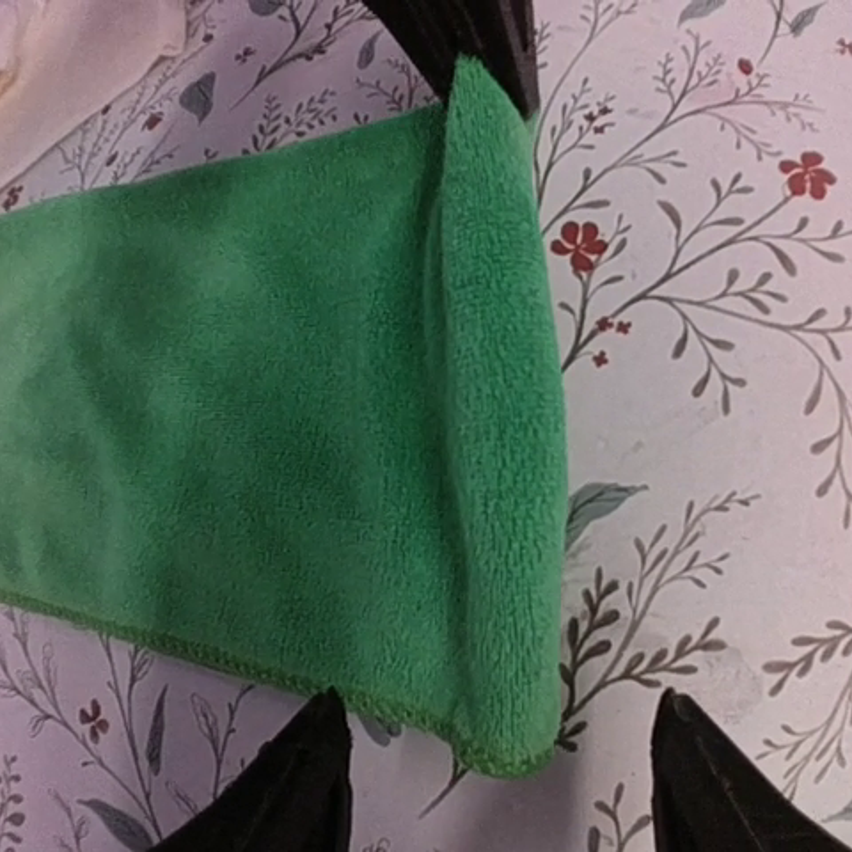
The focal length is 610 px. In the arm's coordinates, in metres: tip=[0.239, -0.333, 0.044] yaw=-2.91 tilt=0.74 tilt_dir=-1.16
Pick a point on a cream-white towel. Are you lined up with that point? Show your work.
Cream-white towel: at (45, 63)
Spot straight below the gripper: (509, 713)
Gap right in the picture ≈ -0.298 m
Gap up in the picture ≈ 0.314 m
Picture right, in the arm's axes = (cos(yaw), sin(yaw)) = (cos(-2.91), sin(-2.91)) = (-0.973, -0.230)
Picture up, in the arm's axes = (-sin(yaw), cos(yaw)) = (0.230, -0.973)
Move = gap right · picture right + gap up · picture up = -0.298 · (-0.973, -0.230) + 0.314 · (0.230, -0.973) = (0.362, -0.237) m
Target = tip + move = (0.239, -0.333) + (0.362, -0.237) = (0.601, -0.570) m
Length of the move = √(0.362² + (-0.237)²) = 0.433 m
Lined up (within 0.02 m)? 0.433 ≥ 0.02, so no
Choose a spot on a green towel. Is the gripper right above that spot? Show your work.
Green towel: at (249, 394)
Spot straight below the gripper: (509, 713)
Gap right in the picture ≈ -0.073 m
Gap up in the picture ≈ 0.072 m
Picture right, in the arm's axes = (cos(yaw), sin(yaw)) = (cos(-2.91), sin(-2.91)) = (-0.973, -0.230)
Picture up, in the arm's axes = (-sin(yaw), cos(yaw)) = (0.230, -0.973)
Move = gap right · picture right + gap up · picture up = -0.073 · (-0.973, -0.230) + 0.072 · (0.230, -0.973) = (0.088, -0.053) m
Target = tip + move = (0.239, -0.333) + (0.088, -0.053) = (0.327, -0.386) m
Length of the move = √(0.088² + (-0.053)²) = 0.103 m
Lined up (within 0.02 m)? 0.103 ≥ 0.02, so no
